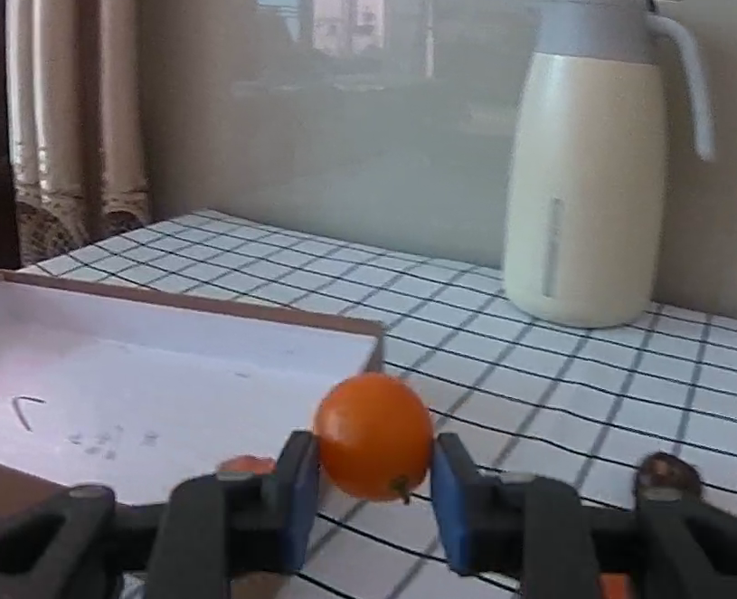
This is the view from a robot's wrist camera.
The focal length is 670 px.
Could you estimate how far the spot at pixel <127, 384> is from the camera? I need it in inches. Number only.
17.0
Could you estimate how far the small dark fruit at <664, 470> is from the camera? I need it in inches. Number only.
12.2
Could you estimate how far the spot at pixel <557, 99> is from the camera? I need it in inches. Number only.
19.2
Could you estimate how far the small orange fruit at <377, 436> is from the camera? I need it in inches. Number only.
5.4
Could you estimate how far the spot at pixel <526, 266> is from the camera? I need it in inches. Number only.
21.2
Could you estimate how far the spot at pixel <80, 163> is from the camera? I need it in inches. Number only.
32.1
So how far away from us is the spot at pixel <490, 185> in this picture? I need it in inches. Number only.
25.8
